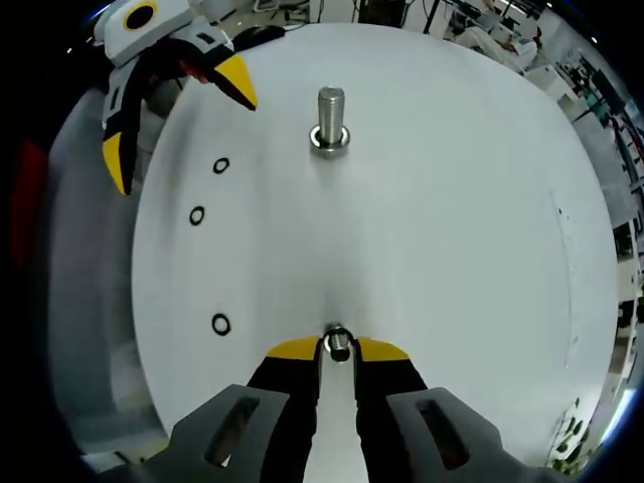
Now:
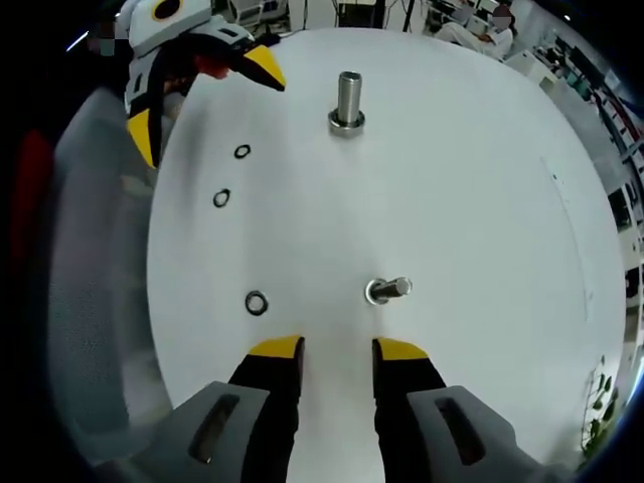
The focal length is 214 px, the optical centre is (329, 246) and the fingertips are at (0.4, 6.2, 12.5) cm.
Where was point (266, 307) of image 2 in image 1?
[229, 329]
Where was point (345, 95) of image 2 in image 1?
[326, 113]
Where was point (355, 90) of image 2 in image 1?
[337, 108]
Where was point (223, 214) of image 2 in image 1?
[198, 233]
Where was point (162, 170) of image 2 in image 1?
[147, 180]
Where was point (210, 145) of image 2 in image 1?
[193, 155]
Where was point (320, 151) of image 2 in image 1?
[301, 171]
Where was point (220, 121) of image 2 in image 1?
[204, 129]
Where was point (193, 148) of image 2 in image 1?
[178, 156]
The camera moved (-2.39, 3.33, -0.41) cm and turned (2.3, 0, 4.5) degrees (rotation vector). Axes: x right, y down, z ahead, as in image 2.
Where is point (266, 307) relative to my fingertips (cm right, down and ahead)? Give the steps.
Match in image 1: (229, 329)
Lens distortion: too large to triangulate
Depth by eye ≈ 15.0 cm
Right of the camera ≈ -4.8 cm
Down from the camera ≈ 4.6 cm
From the fingertips = (right, down, depth) − fingertips = (-4.8, 4.6, 15.0) − (0.4, 6.2, 12.5) = (-5.2, -1.6, 2.5) cm
Would closing now pinch that exact spot? no
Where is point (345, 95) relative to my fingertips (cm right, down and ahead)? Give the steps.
Match in image 1: (326, 113)
Lens distortion: too large to triangulate
Depth by eye ≈ 14.6 cm
Right of the camera ≈ 1.3 cm
Down from the camera ≈ -12.6 cm
From the fingertips = (right, down, depth) − fingertips = (1.3, -12.6, 14.6) − (0.4, 6.2, 12.5) = (0.9, -18.8, 2.1) cm
Would closing now pinch that exact spot? no
